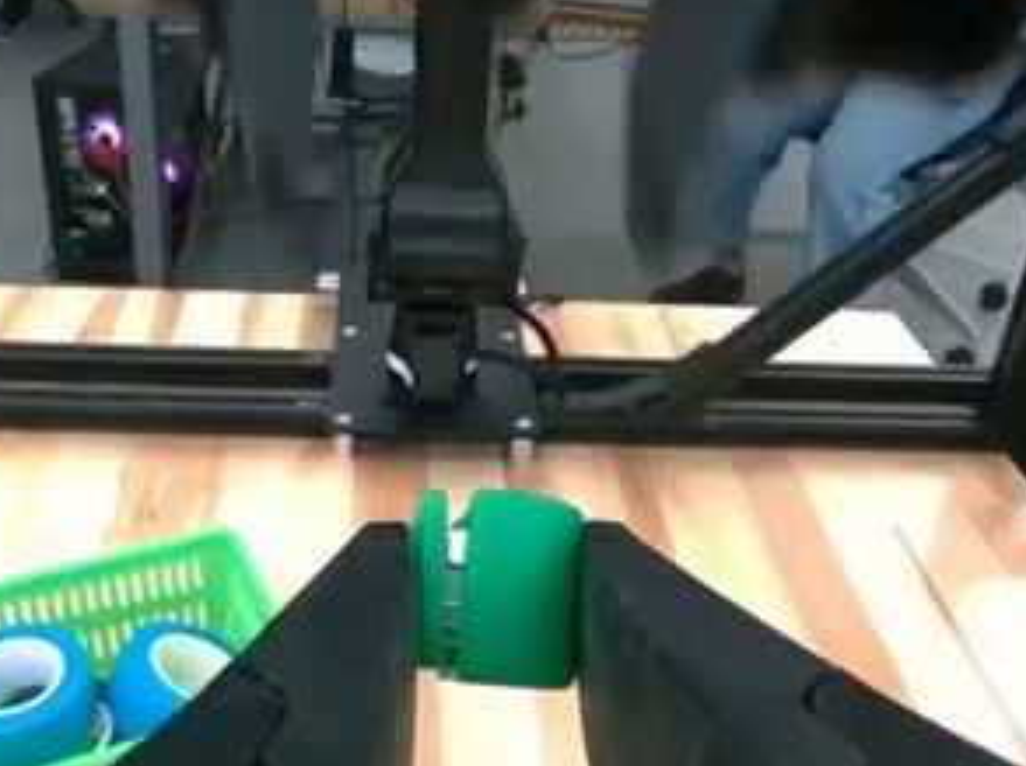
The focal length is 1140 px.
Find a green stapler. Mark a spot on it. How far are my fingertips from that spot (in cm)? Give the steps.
Where the fingertips would meet: pixel (507, 572), depth: about 11.0 cm
Green stapler: pixel (505, 596), depth: about 10.1 cm
Ahead = object depth - fingertip depth = 10.1 - 11.0 = -0.9 cm
Right of the fingertips: about -0.1 cm
Down from the fingertips: about 0.1 cm
Total distance = sqrt(ahead^2 + right^2 + down^2) = sqrt((-0.9)^2 + (-0.1)^2 + 0.1^2) = 0.9 cm
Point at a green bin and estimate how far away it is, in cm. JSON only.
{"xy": [103, 592], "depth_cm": 50.7}
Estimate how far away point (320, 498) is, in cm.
64.3
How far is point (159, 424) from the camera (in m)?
0.69
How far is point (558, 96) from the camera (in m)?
3.80
